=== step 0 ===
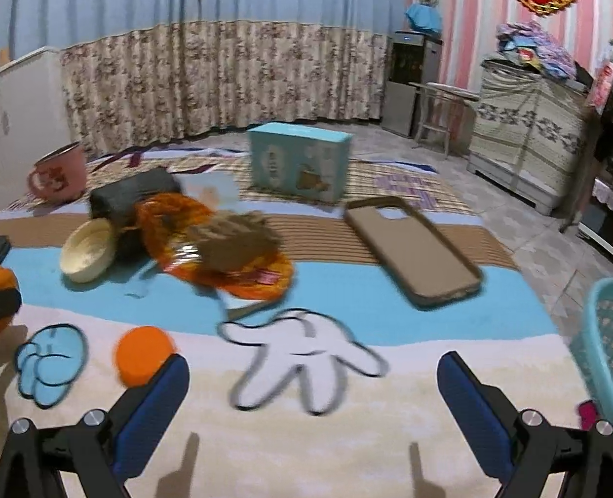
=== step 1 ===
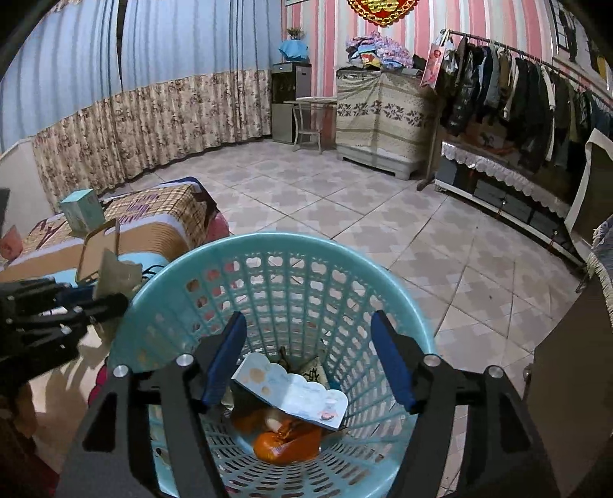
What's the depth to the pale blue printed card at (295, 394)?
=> 0.256 m
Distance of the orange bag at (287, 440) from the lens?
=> 0.230 m
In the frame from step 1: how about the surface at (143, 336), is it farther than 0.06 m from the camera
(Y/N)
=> Y
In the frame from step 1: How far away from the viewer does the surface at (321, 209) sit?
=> 1.317 m
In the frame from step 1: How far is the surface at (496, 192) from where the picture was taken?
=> 1.272 m
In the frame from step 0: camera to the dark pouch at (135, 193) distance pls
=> 0.211 m
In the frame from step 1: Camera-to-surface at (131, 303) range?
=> 0.157 m
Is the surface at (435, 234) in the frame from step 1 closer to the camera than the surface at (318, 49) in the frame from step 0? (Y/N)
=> Y
